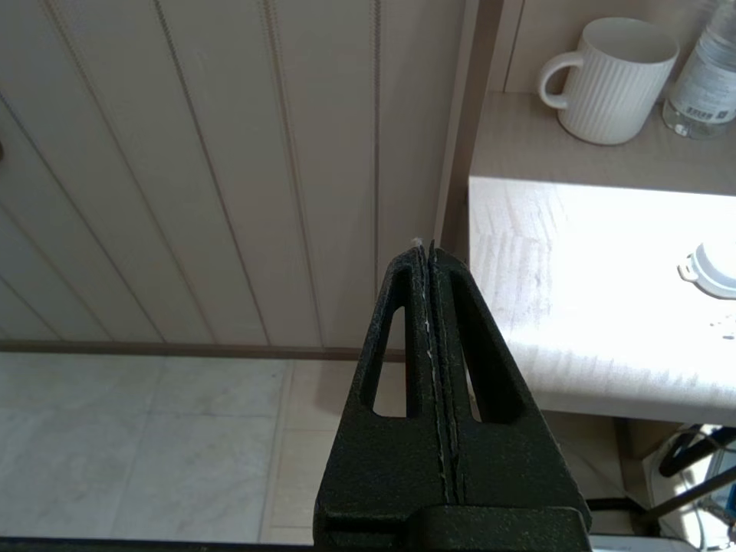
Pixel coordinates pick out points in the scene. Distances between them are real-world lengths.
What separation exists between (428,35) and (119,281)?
0.821 meters

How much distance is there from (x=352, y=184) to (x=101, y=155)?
39.2 centimetres

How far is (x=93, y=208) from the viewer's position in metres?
0.887

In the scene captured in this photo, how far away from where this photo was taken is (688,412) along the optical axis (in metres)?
0.414

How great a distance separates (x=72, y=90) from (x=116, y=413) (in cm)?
78.5

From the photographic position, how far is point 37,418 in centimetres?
117.9

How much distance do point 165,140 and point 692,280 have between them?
69.9 centimetres

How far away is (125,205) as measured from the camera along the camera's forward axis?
87.3 cm

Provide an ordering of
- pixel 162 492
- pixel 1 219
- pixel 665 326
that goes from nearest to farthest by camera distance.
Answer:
pixel 665 326
pixel 1 219
pixel 162 492

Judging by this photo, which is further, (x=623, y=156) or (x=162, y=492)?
(x=162, y=492)

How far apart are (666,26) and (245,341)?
1.033 metres

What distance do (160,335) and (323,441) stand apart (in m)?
0.488

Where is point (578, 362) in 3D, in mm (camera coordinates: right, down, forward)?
(171, 70, 399)

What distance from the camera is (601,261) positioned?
0.436 metres

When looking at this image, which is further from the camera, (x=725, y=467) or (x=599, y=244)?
(x=725, y=467)

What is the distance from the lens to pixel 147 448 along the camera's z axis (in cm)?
112.9

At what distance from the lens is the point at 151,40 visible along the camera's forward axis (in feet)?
2.042

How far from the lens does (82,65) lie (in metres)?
0.659

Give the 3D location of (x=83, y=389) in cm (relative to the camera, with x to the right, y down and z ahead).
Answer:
(-69.6, 27.9, 122.4)

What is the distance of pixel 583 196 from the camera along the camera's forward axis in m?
0.485

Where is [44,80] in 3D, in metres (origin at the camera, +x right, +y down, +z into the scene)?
(-0.438, -0.264, 0.684)

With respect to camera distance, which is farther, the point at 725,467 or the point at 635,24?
the point at 725,467

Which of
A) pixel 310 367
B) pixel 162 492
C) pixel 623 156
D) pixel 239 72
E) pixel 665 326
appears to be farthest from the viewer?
pixel 310 367
